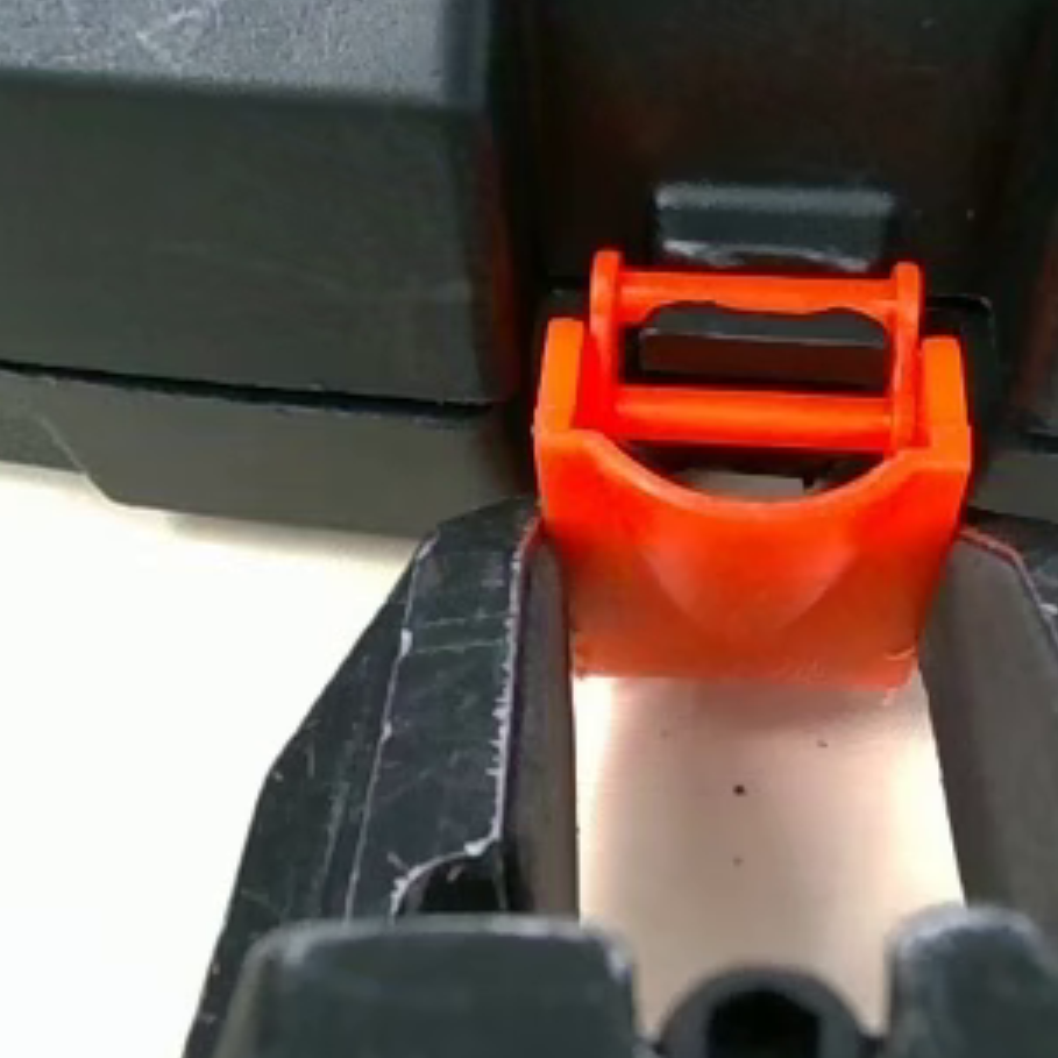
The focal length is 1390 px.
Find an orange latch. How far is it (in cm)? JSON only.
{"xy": [703, 584], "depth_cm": 9.8}
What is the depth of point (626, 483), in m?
0.090
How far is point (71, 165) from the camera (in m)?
0.085
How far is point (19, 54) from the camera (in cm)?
7.9
